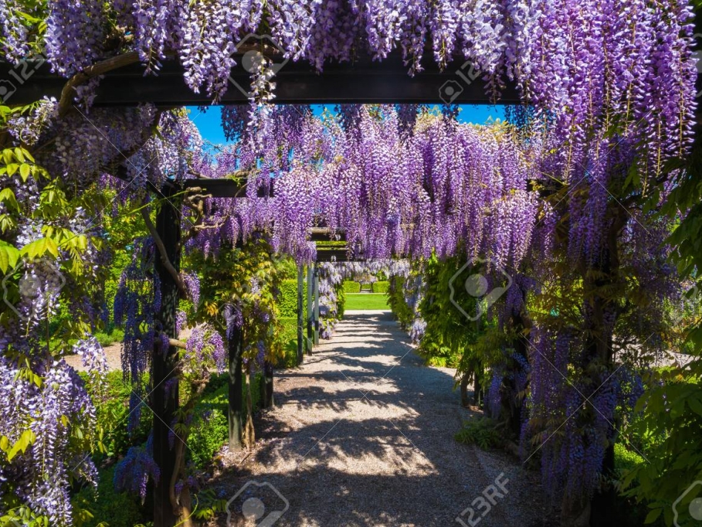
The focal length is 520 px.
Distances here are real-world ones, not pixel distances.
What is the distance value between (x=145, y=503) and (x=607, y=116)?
4698 millimetres

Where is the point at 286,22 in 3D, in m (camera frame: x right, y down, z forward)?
(-0.27, -1.00, 2.16)

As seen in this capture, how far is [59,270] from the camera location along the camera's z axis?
2449 mm

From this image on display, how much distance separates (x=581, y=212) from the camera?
13.1 ft

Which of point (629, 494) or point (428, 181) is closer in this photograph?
point (629, 494)

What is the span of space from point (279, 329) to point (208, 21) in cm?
515

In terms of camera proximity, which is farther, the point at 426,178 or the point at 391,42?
the point at 426,178

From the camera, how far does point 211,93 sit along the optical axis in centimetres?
225

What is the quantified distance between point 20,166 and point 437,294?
8.04 m

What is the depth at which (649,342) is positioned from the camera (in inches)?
160

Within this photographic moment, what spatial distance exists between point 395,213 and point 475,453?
354 centimetres

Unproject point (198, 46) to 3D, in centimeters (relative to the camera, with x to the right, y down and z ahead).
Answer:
(-63, -89, 215)

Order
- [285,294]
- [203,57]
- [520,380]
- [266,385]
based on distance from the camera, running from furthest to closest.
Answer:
[285,294] → [266,385] → [520,380] → [203,57]

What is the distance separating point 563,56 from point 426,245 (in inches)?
129

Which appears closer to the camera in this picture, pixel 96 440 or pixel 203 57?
pixel 203 57

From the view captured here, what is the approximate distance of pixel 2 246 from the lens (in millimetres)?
2155

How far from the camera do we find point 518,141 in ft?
15.3

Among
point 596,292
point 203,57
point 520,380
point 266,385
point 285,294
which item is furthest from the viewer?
point 285,294

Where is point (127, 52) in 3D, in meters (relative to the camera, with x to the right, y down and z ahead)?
(-0.96, -0.91, 2.26)

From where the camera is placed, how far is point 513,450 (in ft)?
20.6

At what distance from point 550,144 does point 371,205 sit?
1547mm

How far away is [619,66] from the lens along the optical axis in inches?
88.9

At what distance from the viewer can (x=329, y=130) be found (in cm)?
466
